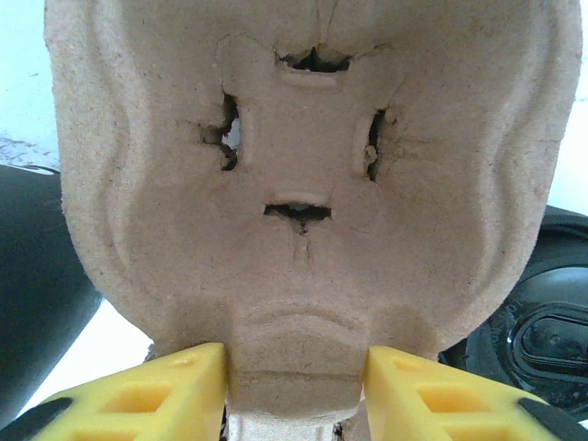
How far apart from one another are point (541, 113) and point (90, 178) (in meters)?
0.094

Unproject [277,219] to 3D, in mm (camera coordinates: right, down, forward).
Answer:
(-5, -1, 112)

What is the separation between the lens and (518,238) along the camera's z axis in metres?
0.082

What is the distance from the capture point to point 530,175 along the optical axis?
0.078 meters

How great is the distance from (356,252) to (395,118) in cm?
4.0

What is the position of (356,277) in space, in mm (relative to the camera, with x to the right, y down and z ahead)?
(17, 15, 97)

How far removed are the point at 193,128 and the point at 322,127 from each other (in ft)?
0.128

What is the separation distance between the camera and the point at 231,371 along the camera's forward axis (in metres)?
0.088

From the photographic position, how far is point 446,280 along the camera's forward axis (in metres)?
0.092

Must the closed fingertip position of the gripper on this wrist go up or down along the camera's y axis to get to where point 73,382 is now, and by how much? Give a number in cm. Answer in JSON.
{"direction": "down", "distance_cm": 4.2}

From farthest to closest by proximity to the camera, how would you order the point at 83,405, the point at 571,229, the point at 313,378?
the point at 571,229 → the point at 313,378 → the point at 83,405

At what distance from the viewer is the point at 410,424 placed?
5.9 cm

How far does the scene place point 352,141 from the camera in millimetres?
112

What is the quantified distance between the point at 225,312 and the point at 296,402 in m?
0.028

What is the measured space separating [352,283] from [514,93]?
0.185 ft

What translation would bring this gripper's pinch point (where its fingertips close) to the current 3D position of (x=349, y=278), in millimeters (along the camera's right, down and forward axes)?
(14, -21, 3)

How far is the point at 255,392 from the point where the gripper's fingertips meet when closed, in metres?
0.013

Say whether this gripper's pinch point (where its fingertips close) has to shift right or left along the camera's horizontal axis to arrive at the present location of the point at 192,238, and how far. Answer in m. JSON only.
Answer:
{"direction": "left", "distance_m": 0.027}

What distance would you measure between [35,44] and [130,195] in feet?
0.366

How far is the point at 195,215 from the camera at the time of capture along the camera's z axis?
98 millimetres

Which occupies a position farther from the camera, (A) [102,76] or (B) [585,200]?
(B) [585,200]

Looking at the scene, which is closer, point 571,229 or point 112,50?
point 112,50

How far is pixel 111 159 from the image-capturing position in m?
0.074

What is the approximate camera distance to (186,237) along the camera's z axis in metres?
0.094

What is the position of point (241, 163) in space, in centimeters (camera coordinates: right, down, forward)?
(-1.6, -1.8, 10.9)

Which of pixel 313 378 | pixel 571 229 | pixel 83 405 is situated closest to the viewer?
pixel 83 405
